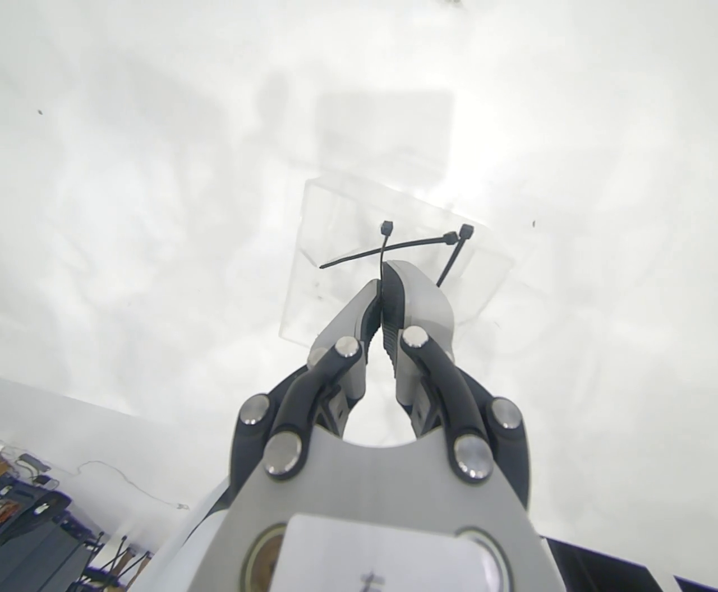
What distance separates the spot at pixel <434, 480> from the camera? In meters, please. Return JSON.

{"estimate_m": 0.064}

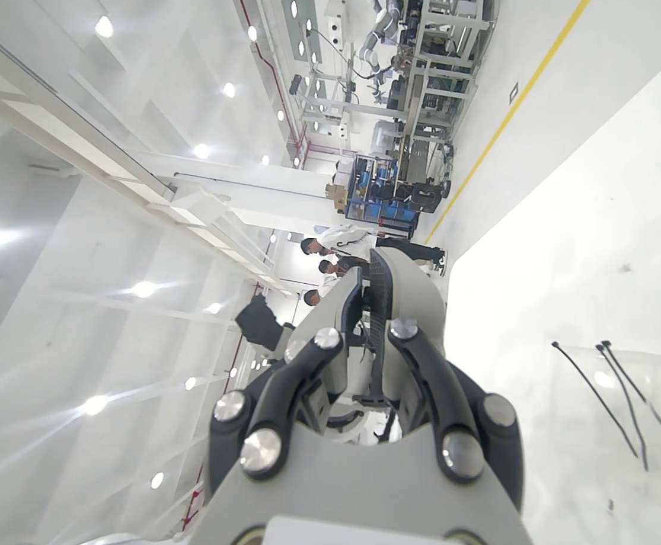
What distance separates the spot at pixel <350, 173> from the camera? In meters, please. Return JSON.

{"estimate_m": 5.512}

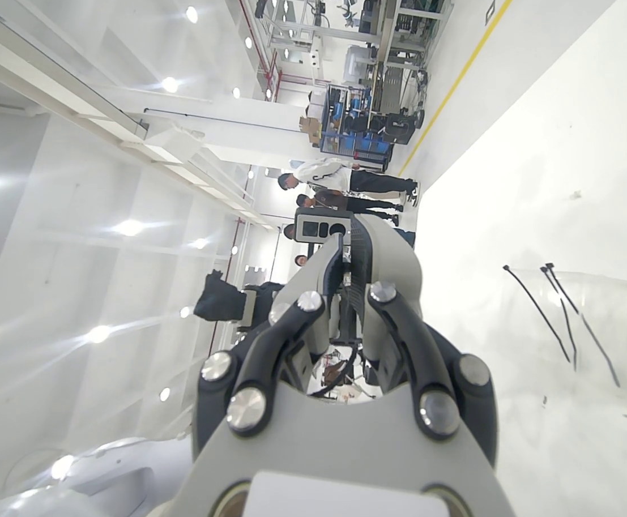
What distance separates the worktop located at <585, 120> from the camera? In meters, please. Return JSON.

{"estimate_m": 0.210}

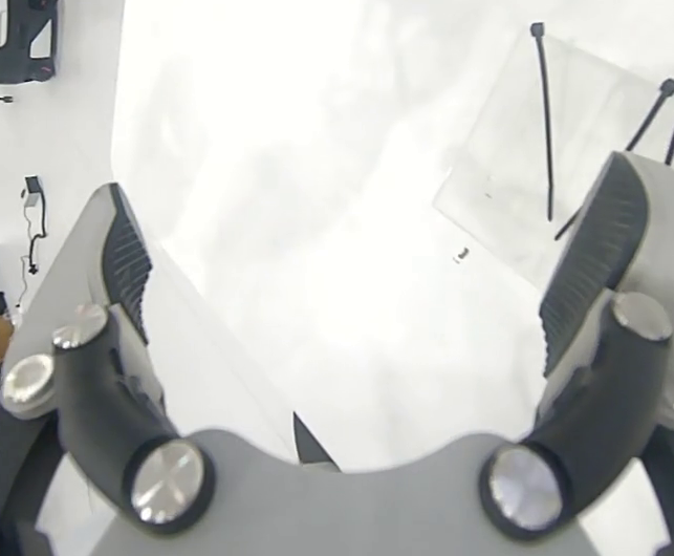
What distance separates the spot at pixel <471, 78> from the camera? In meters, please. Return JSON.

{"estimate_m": 0.228}

